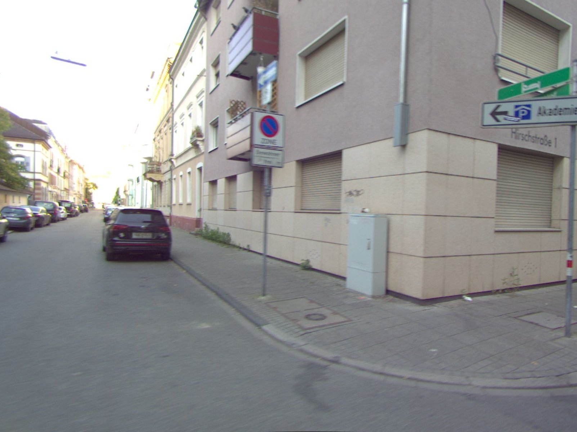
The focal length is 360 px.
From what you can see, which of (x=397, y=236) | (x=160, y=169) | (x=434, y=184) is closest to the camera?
(x=434, y=184)

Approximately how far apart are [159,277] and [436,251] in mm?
5894

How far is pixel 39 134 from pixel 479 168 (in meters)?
56.5

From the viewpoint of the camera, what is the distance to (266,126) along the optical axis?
6.43 metres

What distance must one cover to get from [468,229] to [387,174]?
171cm

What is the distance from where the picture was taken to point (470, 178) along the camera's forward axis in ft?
20.0

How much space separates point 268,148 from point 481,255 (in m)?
4.31

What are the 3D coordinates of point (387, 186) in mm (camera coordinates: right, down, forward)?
(1789, -515, 6288)

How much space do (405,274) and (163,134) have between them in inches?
1216

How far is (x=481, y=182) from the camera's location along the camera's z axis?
623 cm

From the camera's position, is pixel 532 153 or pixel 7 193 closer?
pixel 532 153

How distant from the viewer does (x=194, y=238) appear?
16444mm

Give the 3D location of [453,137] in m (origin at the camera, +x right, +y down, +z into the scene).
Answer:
(2.81, -1.28, 5.86)

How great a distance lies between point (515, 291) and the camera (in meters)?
6.58

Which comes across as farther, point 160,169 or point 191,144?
point 160,169

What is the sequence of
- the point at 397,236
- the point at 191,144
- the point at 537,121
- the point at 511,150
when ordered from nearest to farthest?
the point at 537,121 < the point at 397,236 < the point at 511,150 < the point at 191,144

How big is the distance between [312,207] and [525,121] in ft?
16.2

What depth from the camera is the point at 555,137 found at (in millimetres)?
7366

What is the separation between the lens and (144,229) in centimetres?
1092

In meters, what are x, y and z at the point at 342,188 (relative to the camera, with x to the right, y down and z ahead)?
(1.17, -0.57, 7.52)

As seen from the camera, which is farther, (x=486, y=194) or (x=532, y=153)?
(x=532, y=153)

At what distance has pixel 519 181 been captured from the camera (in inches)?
282

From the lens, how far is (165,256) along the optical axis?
11.6m
